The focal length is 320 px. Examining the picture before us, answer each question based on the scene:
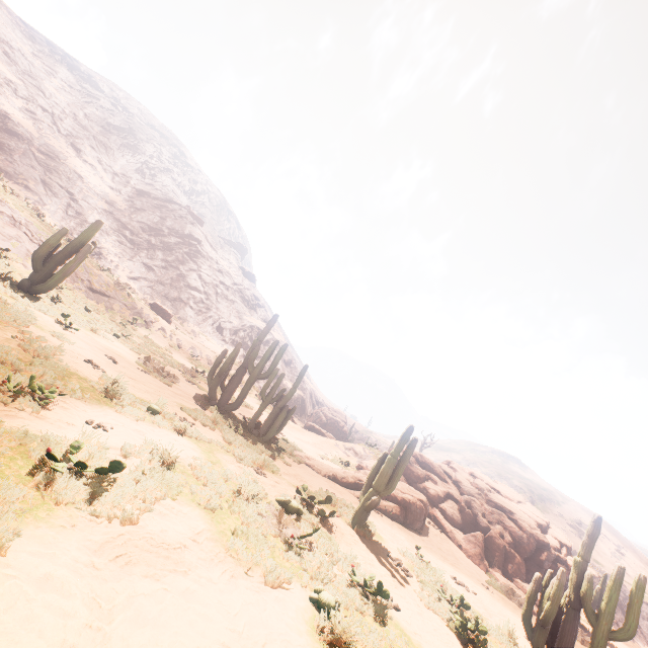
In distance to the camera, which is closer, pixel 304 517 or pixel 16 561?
pixel 16 561

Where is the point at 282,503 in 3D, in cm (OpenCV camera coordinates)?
(-96, 420, 757)

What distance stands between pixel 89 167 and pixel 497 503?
67.3 meters

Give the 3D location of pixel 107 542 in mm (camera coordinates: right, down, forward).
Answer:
(-2352, 2374, 3525)

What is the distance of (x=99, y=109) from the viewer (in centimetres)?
6469

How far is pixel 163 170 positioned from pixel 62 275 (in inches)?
2689

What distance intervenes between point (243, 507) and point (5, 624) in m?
4.18

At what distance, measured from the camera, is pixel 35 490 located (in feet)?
11.9

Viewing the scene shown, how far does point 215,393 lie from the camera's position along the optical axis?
51.9ft

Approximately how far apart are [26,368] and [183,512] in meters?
4.37

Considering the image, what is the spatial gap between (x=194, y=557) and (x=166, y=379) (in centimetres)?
1145

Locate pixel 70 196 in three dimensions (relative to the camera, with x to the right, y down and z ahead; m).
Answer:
(-30.68, -15.37, 39.19)

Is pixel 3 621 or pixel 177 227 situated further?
pixel 177 227

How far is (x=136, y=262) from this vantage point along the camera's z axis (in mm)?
41562

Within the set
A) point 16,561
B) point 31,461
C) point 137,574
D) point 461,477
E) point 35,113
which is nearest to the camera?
point 16,561

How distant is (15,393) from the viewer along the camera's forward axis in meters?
5.30

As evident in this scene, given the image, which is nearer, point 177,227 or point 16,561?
point 16,561

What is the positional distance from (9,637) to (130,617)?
92 centimetres

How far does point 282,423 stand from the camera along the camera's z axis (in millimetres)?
14344

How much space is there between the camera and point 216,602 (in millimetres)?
3592

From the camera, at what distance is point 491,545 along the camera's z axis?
17.2 metres

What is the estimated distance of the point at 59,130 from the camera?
49.7 metres

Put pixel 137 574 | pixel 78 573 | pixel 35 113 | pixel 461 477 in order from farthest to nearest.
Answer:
1. pixel 35 113
2. pixel 461 477
3. pixel 137 574
4. pixel 78 573
